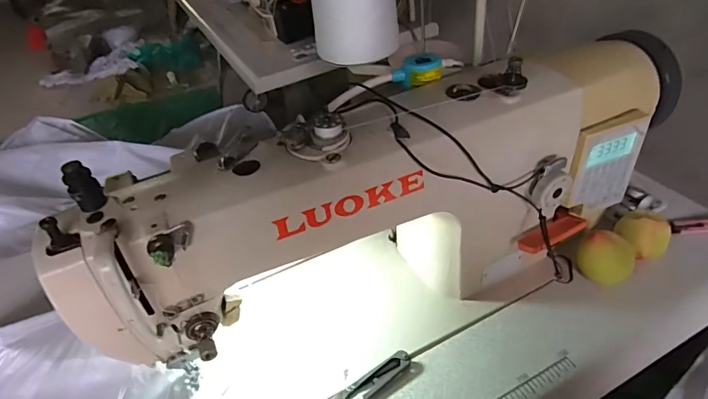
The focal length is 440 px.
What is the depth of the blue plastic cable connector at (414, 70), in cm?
43.6
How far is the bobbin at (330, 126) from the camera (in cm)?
34.3
